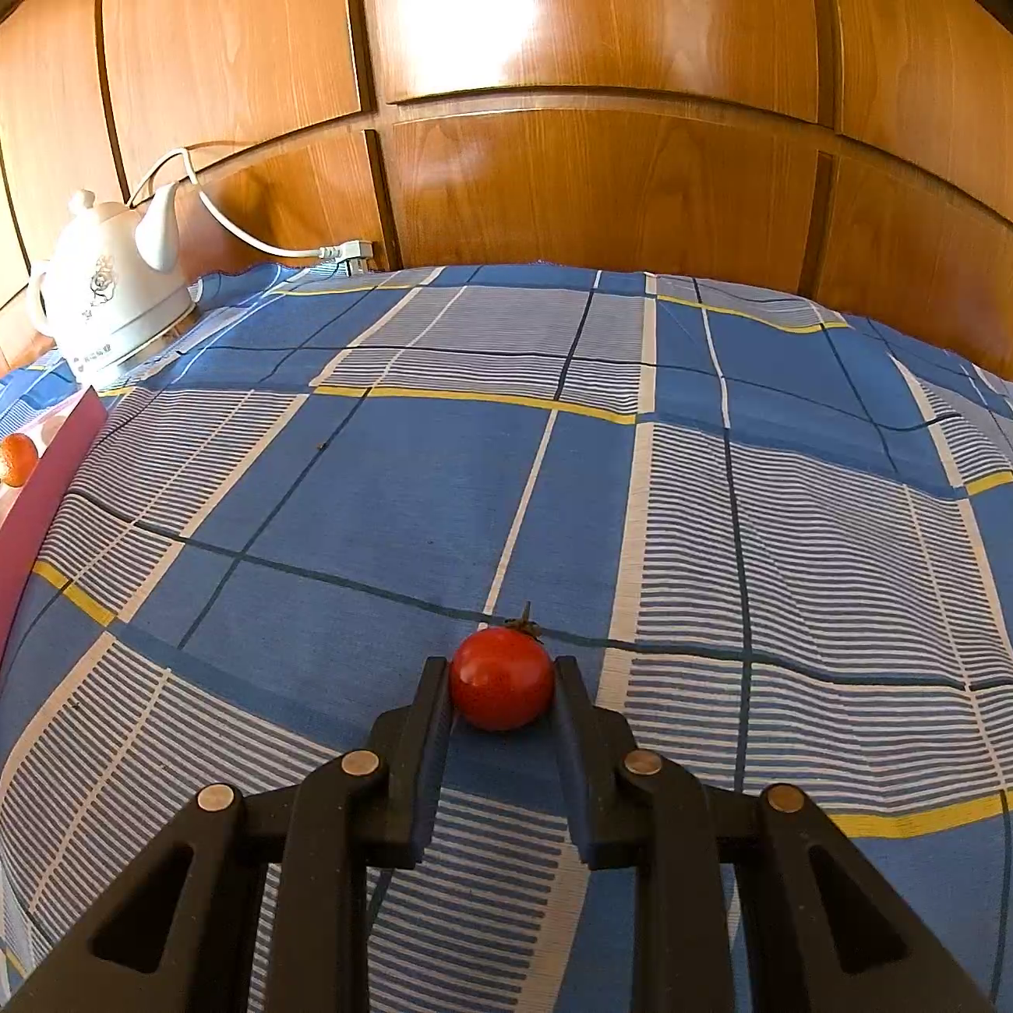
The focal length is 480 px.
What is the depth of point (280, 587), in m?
0.15
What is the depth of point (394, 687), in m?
0.12
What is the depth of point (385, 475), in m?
0.18
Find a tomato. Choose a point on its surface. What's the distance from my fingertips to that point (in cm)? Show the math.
Where the fingertips would meet: pixel (503, 675), depth ≈ 12.9 cm
Tomato: pixel (502, 679), depth ≈ 10.7 cm
Forward = object depth - fingertip depth = 10.7 - 12.9 = -2.2 cm
Right of the fingertips ≈ 0.0 cm
Down from the fingertips ≈ -0.5 cm
Straight-line distance = √(forward² + right² + down²) = √((-2.2)² + 0.0² + (-0.5)²) = 2.3 cm
